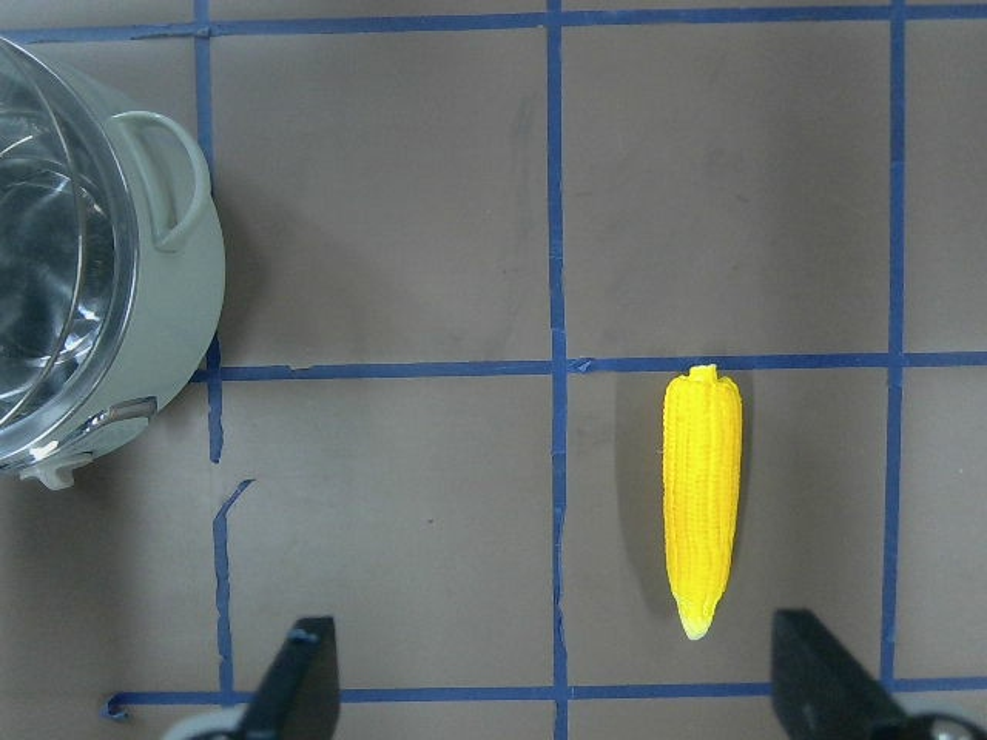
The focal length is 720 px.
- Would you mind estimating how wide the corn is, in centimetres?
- approx. 5.0 centimetres
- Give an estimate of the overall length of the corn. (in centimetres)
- approx. 18.4 centimetres
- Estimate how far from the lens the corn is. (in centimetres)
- approx. 46.4 centimetres
